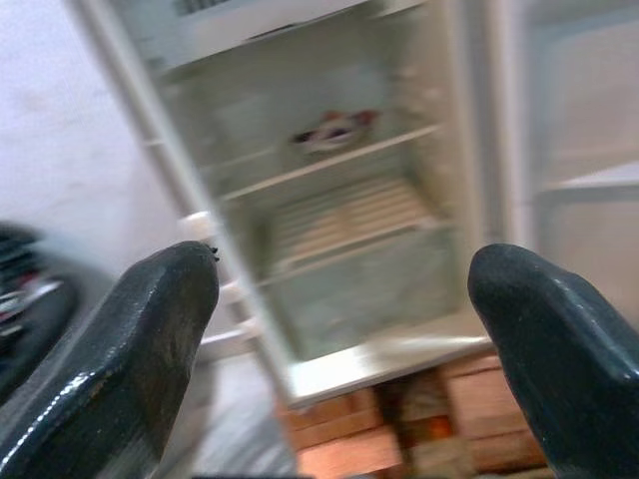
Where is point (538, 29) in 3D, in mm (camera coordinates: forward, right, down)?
(425, 228, -220)

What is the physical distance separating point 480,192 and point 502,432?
0.455 metres

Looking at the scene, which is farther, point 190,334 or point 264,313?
point 264,313

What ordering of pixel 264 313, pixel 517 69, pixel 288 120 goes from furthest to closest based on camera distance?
1. pixel 288 120
2. pixel 264 313
3. pixel 517 69

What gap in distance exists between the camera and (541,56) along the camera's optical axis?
45.0cm

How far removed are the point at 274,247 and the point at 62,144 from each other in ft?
1.925

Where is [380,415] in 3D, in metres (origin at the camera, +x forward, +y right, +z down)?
(0.882, 0.129, 0.382)

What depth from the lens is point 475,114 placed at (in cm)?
53.3

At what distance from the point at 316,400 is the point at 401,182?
0.489 meters

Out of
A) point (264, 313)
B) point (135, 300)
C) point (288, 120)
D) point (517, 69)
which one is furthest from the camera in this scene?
point (288, 120)

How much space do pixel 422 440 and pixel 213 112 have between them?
825 mm

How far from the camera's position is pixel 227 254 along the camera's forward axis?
64.4cm

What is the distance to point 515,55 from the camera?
1.325 ft

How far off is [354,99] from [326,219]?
10.55 inches

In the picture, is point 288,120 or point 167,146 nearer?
point 167,146

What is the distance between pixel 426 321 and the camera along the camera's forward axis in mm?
859

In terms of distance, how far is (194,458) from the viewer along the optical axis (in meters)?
1.016

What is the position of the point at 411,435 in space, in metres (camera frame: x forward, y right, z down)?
(0.907, 0.201, 0.438)

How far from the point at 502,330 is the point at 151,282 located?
7.2 cm

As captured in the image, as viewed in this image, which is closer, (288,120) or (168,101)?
(168,101)

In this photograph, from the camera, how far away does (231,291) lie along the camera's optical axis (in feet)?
2.141

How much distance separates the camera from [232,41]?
56.9cm

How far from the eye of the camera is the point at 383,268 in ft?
2.611
